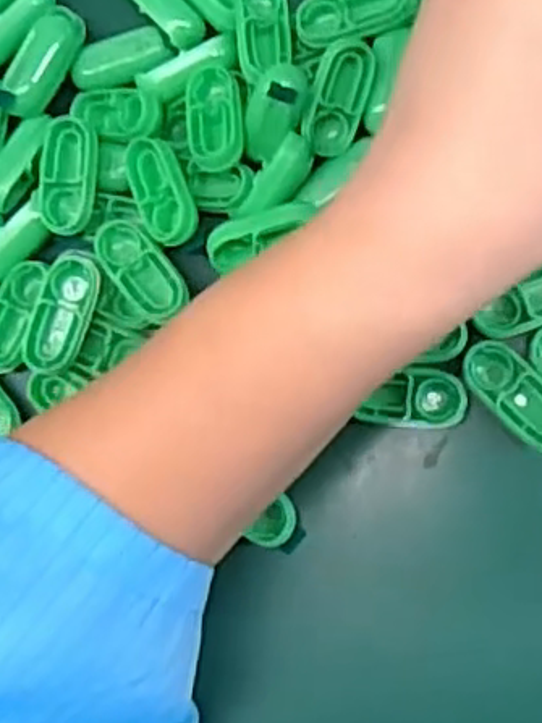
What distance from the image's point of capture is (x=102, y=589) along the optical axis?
0.218 m

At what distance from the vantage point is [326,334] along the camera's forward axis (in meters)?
0.202

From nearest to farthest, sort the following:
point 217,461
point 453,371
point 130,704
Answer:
point 217,461 < point 130,704 < point 453,371

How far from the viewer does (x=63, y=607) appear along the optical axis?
0.216 metres

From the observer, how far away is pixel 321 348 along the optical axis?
0.203 metres

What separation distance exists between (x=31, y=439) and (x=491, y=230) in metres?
0.112

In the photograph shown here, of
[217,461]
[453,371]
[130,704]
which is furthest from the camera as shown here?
[453,371]

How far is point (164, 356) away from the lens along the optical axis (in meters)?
0.222

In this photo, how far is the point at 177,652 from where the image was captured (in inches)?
9.46

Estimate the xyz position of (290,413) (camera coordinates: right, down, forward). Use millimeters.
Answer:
(4, 11, 212)

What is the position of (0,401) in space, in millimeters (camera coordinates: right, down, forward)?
(-80, 11, 297)

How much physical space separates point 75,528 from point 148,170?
0.112 metres

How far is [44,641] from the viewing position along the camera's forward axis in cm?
21.6

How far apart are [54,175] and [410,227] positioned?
0.131 meters

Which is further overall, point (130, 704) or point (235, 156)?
point (235, 156)

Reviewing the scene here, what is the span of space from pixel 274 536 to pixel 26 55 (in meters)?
0.160

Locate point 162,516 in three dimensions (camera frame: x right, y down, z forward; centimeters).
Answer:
(-2.3, 3.2, 21.6)

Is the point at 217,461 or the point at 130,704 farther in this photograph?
the point at 130,704

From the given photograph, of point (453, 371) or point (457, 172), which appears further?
point (453, 371)

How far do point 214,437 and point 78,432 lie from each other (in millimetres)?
34

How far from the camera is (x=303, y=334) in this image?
203mm

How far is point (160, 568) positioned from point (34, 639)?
0.029 metres

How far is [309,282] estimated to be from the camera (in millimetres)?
205
